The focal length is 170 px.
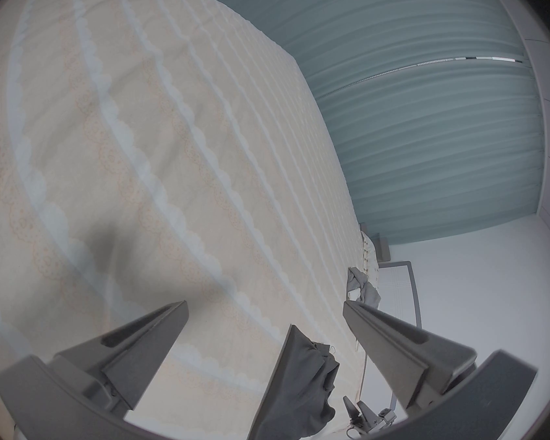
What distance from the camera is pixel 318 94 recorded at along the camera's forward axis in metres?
1.173

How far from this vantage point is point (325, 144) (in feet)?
2.627

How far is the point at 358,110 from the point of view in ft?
3.753

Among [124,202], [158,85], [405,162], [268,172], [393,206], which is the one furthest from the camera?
[393,206]

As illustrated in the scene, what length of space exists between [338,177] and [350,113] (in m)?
0.713

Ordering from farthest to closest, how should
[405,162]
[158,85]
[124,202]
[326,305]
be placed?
[405,162]
[326,305]
[158,85]
[124,202]

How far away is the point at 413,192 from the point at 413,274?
776 millimetres

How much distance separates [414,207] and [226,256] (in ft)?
6.225

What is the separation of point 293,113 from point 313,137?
0.181m

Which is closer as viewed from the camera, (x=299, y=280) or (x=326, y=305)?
(x=299, y=280)

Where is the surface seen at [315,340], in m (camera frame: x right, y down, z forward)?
(0.092, 0.262, 0.317)

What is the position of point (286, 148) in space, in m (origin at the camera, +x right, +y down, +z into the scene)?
(0.026, -0.156, 0.353)

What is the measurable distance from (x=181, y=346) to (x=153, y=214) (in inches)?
4.34

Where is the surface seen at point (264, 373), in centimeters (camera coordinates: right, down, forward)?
(-1.1, 20.4, 17.5)

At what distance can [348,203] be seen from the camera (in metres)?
1.107

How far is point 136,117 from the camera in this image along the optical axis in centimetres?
10.3

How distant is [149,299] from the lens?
97mm

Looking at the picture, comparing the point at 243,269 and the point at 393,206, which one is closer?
the point at 243,269

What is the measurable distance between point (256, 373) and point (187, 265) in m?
0.165

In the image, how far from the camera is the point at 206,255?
0.488 feet

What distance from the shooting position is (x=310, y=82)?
1.133 m

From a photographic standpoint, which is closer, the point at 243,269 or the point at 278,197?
the point at 243,269

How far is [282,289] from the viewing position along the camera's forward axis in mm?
245
